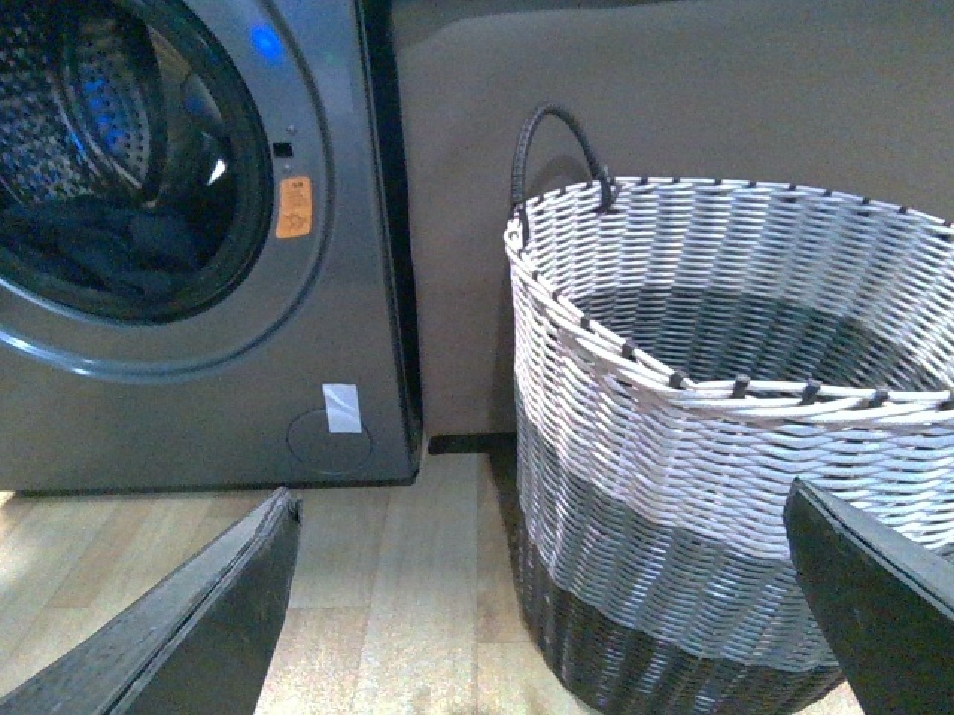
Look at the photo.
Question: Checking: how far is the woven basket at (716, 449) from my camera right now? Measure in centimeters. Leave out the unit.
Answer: 33.2

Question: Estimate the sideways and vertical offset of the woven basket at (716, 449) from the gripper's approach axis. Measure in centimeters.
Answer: right 12.5, down 13.8

